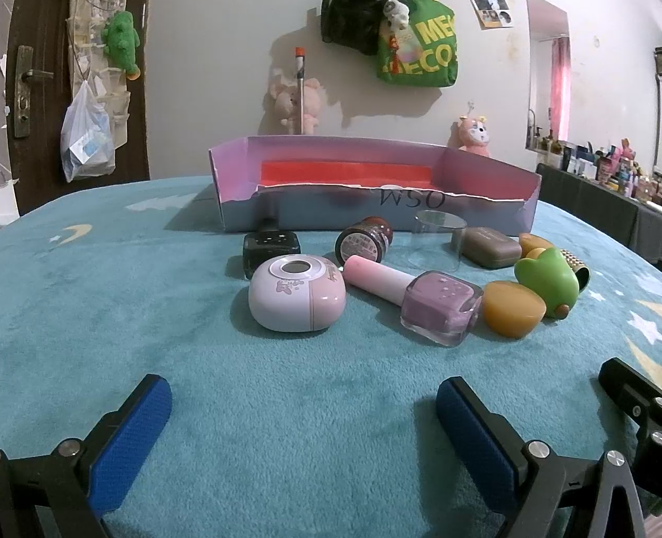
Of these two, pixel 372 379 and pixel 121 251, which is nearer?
pixel 372 379

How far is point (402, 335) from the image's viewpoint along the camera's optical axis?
0.147 m

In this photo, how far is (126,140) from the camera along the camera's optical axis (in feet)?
3.315

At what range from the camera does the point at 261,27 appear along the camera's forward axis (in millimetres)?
1022

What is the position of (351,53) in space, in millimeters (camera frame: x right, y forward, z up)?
(103, 1099, 876)

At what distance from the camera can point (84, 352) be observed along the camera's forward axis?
0.115 m

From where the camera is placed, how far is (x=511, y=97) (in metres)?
1.179

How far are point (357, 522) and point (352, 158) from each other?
44.8cm

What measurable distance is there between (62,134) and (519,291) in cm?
106.0

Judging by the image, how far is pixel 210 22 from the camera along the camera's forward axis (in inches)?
38.68

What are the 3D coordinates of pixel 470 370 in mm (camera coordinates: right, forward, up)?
(62, 126, -43)

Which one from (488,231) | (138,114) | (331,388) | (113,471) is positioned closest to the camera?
(113,471)

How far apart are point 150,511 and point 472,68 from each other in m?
1.592

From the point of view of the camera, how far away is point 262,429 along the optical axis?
0.314 ft

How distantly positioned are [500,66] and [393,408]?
1607 millimetres

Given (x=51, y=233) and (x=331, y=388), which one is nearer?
(x=331, y=388)

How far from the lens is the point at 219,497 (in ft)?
0.233

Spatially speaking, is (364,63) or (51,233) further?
(364,63)

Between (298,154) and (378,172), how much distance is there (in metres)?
0.119

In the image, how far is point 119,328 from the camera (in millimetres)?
134

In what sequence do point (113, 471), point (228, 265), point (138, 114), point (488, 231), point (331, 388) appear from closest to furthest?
point (113, 471)
point (331, 388)
point (228, 265)
point (488, 231)
point (138, 114)

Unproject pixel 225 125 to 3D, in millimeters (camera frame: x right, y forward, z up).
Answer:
(-429, 1207, 608)

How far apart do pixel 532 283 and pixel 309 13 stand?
1.360 m
